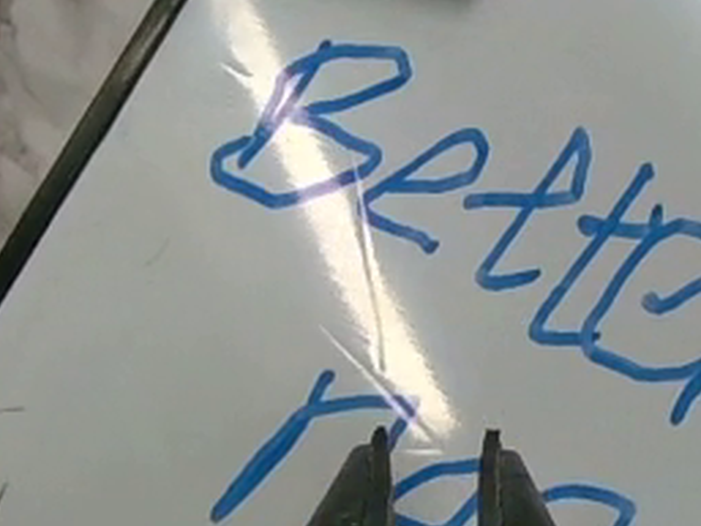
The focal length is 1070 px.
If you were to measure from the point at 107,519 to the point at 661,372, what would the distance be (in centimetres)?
11.0

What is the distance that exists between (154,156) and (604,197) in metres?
0.088

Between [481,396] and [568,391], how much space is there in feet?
0.055

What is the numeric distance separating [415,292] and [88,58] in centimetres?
38.4

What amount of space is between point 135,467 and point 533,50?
11.1 cm

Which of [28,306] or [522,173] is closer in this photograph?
[522,173]

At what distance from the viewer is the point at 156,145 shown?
21.8 centimetres

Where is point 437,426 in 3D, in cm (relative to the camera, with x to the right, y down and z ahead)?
(1.7, 3.1, 20.1)

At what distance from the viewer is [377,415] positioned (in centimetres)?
20.6

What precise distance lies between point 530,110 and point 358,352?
5.7 cm

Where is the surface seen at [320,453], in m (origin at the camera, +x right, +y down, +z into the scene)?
(-0.006, 0.037, 0.207)

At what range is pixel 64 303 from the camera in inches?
8.67

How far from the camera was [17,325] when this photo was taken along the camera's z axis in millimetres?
222

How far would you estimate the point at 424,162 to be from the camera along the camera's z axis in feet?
0.676

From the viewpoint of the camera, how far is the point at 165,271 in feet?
0.713

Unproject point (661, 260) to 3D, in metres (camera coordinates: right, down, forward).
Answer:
(0.057, -0.001, 0.191)

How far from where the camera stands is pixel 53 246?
0.223 m

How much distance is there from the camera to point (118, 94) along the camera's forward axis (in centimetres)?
22.2

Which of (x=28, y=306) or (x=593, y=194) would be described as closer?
(x=593, y=194)

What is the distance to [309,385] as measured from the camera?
0.210 metres

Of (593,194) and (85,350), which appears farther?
(85,350)
